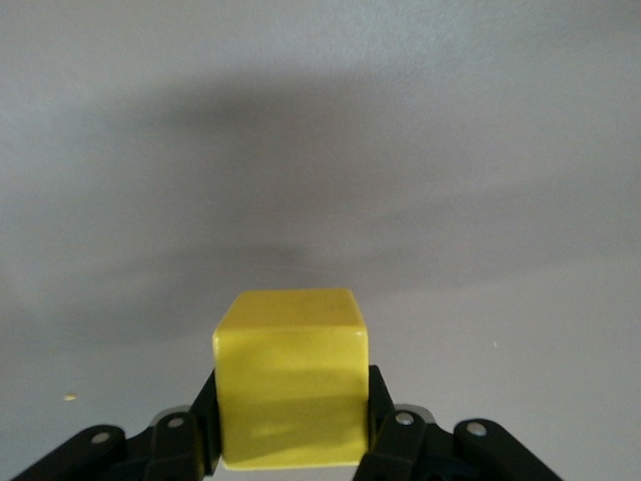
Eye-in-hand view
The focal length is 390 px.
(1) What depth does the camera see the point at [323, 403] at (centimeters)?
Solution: 12.0
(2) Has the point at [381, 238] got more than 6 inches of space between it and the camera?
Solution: Yes
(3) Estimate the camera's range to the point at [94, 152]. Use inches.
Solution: 8.6
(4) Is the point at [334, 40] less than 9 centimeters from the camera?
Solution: No
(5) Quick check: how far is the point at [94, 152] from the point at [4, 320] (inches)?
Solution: 5.7
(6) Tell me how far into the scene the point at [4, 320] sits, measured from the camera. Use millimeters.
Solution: 266
